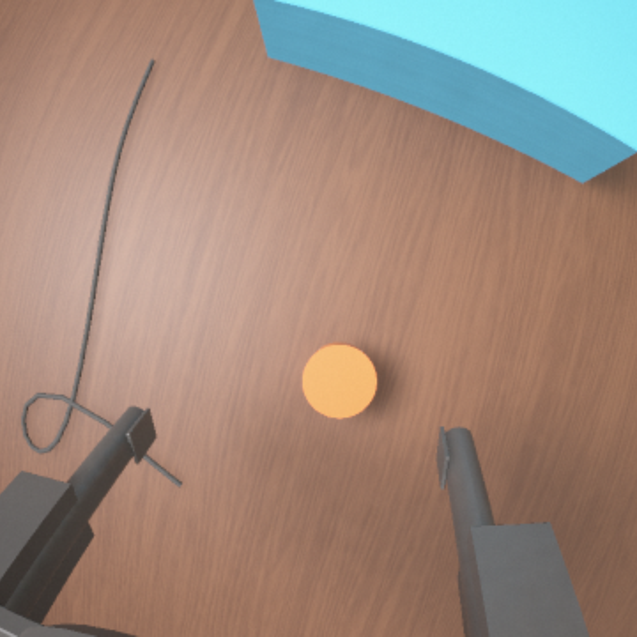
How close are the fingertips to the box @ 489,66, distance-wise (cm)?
16.9 cm

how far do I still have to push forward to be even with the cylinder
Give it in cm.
5.1 cm

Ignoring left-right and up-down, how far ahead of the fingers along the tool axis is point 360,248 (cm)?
10.0 cm

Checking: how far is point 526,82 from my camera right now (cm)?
17.1 cm

